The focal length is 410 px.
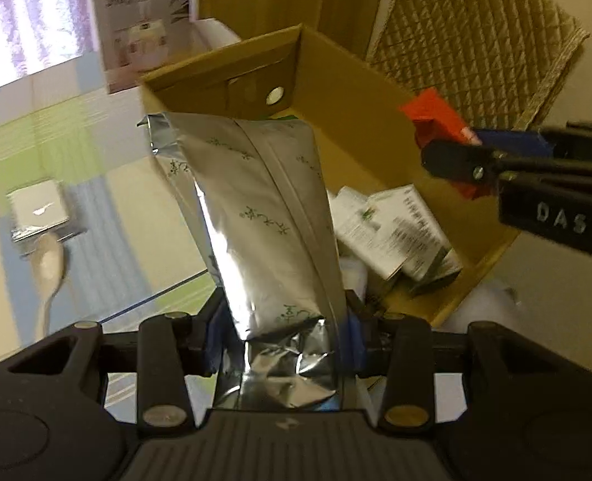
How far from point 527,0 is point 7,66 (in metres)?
1.603

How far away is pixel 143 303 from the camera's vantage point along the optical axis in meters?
0.372

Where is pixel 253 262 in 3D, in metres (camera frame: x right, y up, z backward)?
(-0.012, -0.006, -0.113)

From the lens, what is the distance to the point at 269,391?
0.344 ft

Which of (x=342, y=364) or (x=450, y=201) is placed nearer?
(x=342, y=364)

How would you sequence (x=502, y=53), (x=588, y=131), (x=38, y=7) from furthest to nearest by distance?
(x=38, y=7)
(x=502, y=53)
(x=588, y=131)

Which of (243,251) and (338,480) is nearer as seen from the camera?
(338,480)

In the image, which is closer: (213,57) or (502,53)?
(213,57)

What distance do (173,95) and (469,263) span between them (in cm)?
36.2

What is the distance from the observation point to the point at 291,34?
1.444 feet

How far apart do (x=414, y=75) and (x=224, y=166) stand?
2.844 feet

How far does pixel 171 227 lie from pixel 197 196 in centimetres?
32.5

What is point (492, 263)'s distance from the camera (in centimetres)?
28.5

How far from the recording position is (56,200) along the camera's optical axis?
15.09 inches

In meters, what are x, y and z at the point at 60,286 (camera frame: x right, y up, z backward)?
(-0.233, -0.051, -0.365)

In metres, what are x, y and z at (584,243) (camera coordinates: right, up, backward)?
(0.095, -0.004, -0.113)

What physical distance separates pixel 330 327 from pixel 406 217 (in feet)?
1.066

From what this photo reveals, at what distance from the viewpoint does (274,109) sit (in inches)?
20.84

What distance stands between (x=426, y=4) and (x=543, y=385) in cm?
89.2

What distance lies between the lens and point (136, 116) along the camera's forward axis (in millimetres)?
510

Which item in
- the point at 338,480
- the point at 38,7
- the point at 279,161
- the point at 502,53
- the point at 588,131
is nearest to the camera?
the point at 338,480

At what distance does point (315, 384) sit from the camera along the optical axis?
108mm

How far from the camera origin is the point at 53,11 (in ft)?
3.592
